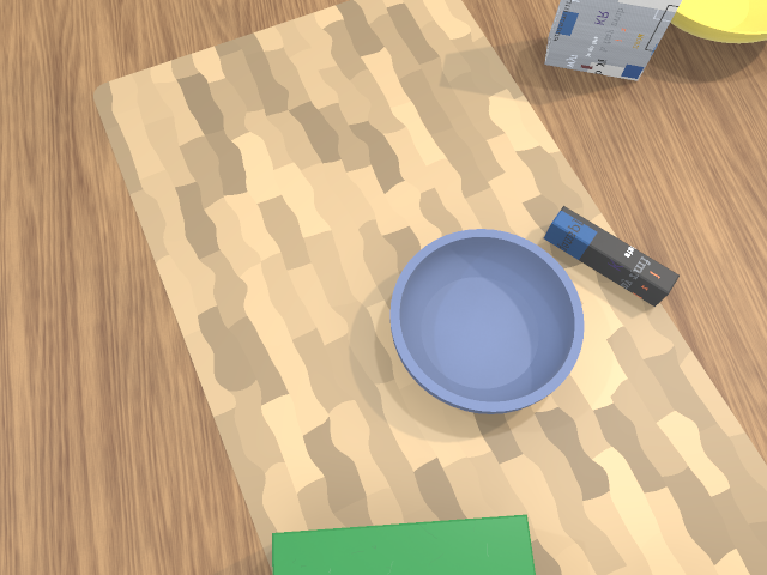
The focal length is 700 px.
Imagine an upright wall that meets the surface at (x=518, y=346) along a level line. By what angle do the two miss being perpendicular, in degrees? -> 0
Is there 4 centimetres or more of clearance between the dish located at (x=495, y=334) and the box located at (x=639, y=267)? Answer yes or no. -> No.
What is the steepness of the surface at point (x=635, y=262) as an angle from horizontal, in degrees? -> 1
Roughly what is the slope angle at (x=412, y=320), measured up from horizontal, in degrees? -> 44
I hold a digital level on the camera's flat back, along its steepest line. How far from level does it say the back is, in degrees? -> 22
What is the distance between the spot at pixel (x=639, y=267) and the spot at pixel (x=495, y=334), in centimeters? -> 8
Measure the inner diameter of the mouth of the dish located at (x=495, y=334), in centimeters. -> 8
